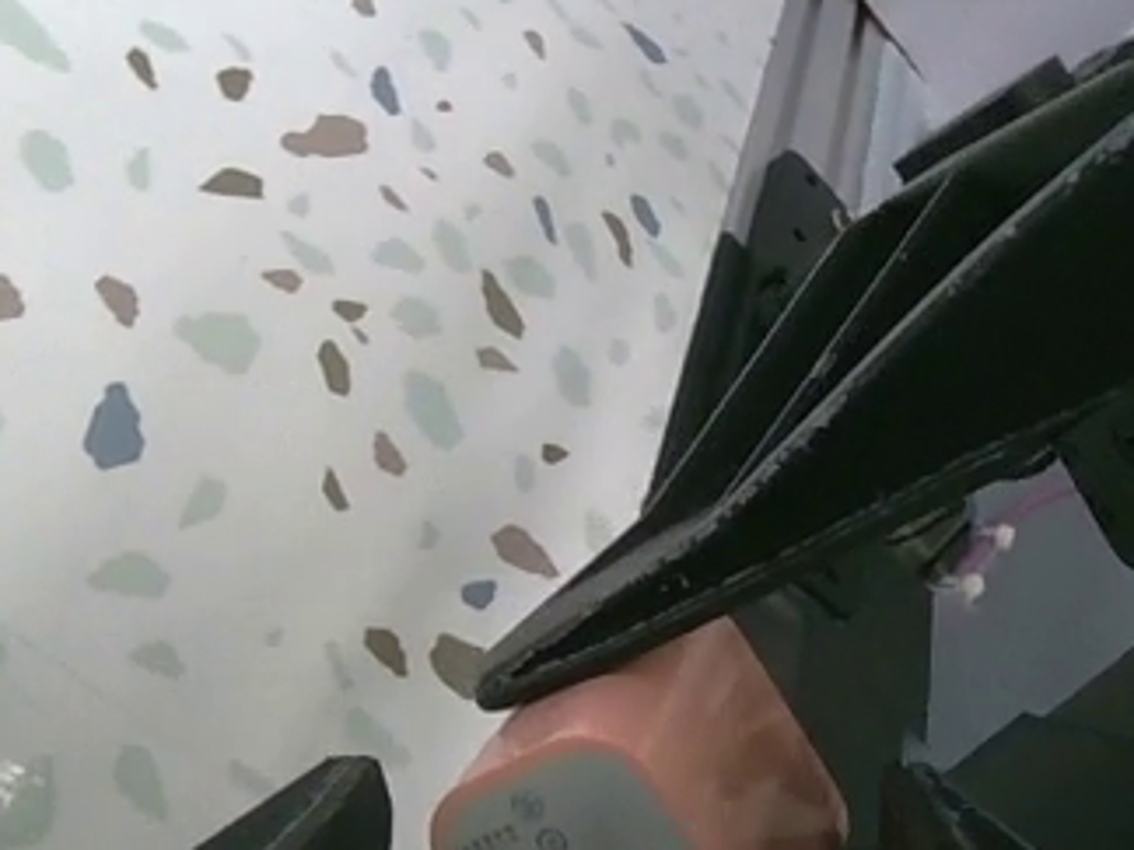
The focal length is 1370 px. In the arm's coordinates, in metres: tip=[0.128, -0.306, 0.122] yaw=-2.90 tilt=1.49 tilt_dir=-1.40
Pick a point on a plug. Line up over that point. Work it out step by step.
Plug: pixel (638, 837)
Where the gripper would land: (629, 785)
Gap right in the image ≈ -0.006 m
Gap up in the image ≈ -0.011 m
Image right, in the arm's axes = (cos(yaw), sin(yaw)) = (cos(-2.90), sin(-2.90)) = (-0.971, -0.239)
Image up, in the arm's axes = (-sin(yaw), cos(yaw)) = (0.239, -0.971)
Move = gap right · image right + gap up · image up = -0.006 · (-0.971, -0.239) + (-0.011) · (0.239, -0.971) = (0.003, 0.012) m
Goal = tip + move = (0.128, -0.306) + (0.003, 0.012) = (0.131, -0.294) m
Length of the move = √(0.003² + 0.012²) = 0.012 m
Lined up to begin with (within 0.02 m)? 0.012 < 0.02, so yes
